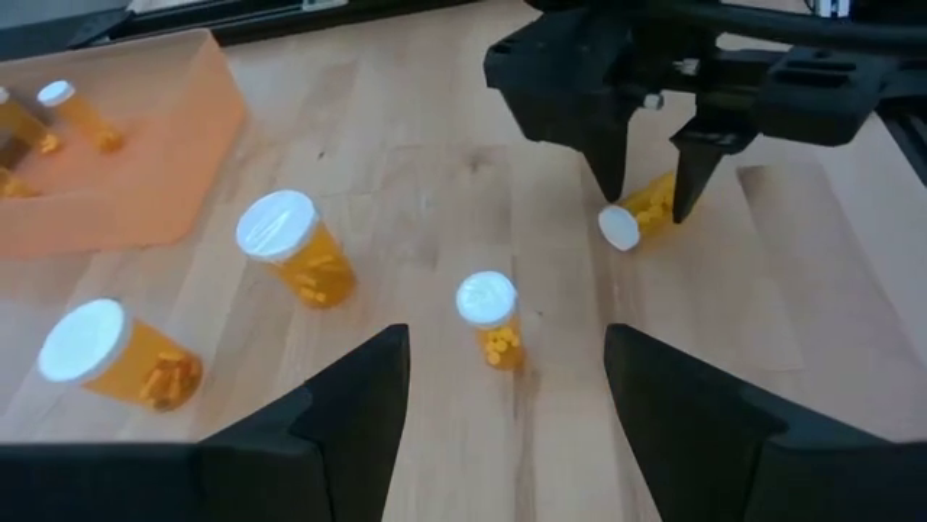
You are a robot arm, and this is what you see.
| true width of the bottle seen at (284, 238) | 37 millimetres. |
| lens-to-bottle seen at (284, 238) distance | 244 millimetres. |
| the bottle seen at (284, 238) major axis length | 77 millimetres. |
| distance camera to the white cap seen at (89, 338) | 232 millimetres. |
